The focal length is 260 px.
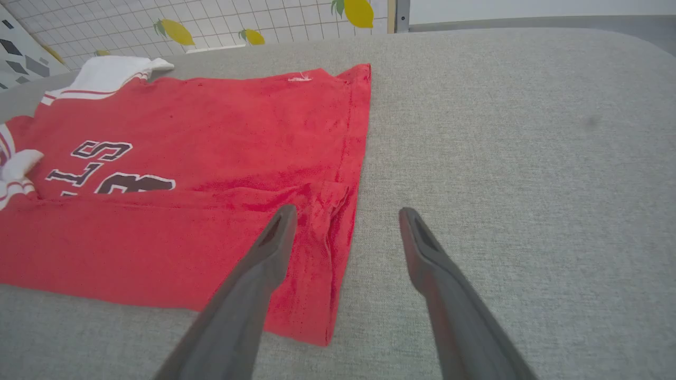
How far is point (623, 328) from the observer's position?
0.126 metres

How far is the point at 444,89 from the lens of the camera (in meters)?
0.240

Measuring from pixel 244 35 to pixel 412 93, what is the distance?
0.799 meters

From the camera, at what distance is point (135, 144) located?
24.2 centimetres

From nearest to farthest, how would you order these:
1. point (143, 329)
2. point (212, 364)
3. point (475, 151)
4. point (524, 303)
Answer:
point (212, 364), point (524, 303), point (143, 329), point (475, 151)

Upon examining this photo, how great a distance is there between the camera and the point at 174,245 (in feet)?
0.573

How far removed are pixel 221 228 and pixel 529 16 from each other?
1.164m

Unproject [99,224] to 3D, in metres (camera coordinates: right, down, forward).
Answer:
(-0.185, 0.027, 0.195)

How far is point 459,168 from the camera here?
18.7 cm

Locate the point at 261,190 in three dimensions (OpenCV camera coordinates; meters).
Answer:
(-0.056, 0.001, 0.187)

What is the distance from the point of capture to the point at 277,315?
142 millimetres

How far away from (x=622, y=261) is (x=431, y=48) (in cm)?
25.7

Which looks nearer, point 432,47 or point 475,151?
point 475,151

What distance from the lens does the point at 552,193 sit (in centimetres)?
16.8

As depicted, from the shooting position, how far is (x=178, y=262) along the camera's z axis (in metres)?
0.168

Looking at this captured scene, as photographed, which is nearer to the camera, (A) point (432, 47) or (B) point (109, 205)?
(B) point (109, 205)

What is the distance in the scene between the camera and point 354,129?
214 millimetres

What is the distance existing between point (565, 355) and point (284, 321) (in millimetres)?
142

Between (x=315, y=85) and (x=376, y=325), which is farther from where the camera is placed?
(x=315, y=85)

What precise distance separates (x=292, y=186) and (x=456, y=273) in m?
0.133

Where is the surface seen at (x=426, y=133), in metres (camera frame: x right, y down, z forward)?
(0.070, -0.045, 0.210)

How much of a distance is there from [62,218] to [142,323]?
0.418 ft

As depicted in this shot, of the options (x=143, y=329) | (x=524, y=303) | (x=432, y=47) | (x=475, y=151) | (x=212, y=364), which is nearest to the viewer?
(x=212, y=364)
